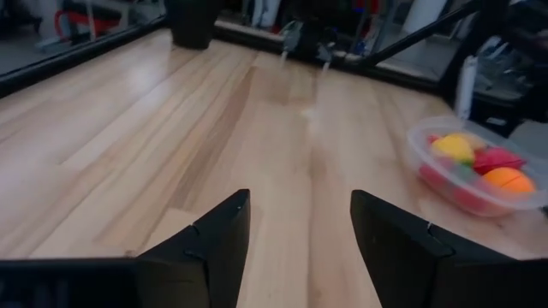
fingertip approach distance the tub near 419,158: 27.4 cm.
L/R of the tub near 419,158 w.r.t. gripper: Right.
